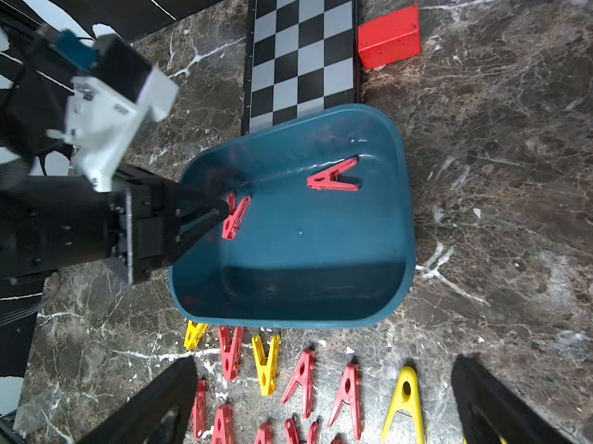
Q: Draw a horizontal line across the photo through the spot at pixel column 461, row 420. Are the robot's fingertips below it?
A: no
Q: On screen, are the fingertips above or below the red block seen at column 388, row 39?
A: below
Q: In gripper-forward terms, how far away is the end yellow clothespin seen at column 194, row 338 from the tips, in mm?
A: roughly 159 millimetres
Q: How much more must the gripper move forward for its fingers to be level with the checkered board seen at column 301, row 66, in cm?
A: roughly 26.5 centimetres
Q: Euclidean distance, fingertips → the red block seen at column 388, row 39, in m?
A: roughly 0.271 metres
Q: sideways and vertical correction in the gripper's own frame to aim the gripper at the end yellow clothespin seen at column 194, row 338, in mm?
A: left 157 millimetres, down 172 millimetres
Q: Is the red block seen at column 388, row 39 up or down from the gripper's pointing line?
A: up
